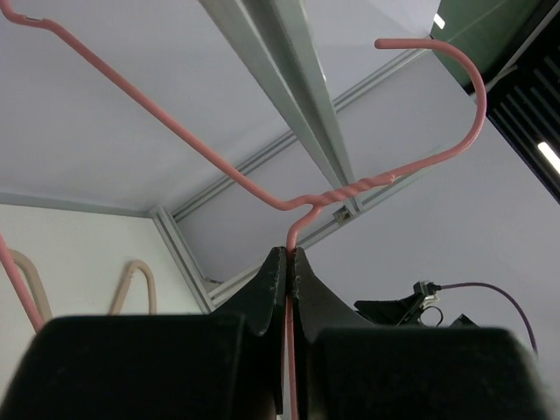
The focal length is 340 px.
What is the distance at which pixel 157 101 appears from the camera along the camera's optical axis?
600 mm

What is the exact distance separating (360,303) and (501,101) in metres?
2.888

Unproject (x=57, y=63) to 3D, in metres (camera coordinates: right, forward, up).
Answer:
(-0.292, 0.434, 0.189)

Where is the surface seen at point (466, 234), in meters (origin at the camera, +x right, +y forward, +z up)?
(0.491, 0.915, -0.063)

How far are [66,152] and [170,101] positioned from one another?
7.84 inches

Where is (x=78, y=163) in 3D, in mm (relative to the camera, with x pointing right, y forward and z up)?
(-385, 632, 88)

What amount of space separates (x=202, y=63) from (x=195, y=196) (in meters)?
0.569

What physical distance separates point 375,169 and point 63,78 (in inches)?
30.51

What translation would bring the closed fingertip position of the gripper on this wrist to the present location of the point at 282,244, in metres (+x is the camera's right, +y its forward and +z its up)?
(-0.008, 0.886, -0.083)

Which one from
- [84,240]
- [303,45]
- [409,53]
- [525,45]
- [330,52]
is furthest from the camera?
[525,45]

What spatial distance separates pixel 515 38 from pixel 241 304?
99.73 inches

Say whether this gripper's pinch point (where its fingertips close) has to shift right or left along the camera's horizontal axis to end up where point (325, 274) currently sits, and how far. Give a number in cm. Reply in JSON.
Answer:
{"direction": "right", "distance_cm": 11.6}

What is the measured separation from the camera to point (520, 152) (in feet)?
8.926

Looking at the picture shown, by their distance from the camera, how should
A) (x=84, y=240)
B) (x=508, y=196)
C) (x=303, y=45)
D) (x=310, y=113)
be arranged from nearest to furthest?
(x=303, y=45)
(x=310, y=113)
(x=84, y=240)
(x=508, y=196)

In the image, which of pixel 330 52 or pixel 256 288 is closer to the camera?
pixel 256 288

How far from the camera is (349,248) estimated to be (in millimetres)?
982

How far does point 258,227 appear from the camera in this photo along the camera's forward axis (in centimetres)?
105.7

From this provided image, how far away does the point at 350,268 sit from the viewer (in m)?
0.977

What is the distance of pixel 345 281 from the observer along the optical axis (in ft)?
3.207

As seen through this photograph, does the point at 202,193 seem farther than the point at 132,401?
Yes

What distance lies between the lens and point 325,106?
204mm

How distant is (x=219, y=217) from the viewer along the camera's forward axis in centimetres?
109.0

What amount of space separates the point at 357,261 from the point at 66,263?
27.71 inches

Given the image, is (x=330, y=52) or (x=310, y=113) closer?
(x=310, y=113)

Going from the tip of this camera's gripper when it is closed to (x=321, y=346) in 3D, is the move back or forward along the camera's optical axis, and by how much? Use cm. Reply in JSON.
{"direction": "back", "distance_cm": 11.4}

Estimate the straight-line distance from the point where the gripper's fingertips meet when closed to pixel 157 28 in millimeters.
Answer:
453

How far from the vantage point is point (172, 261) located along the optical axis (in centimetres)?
92.6
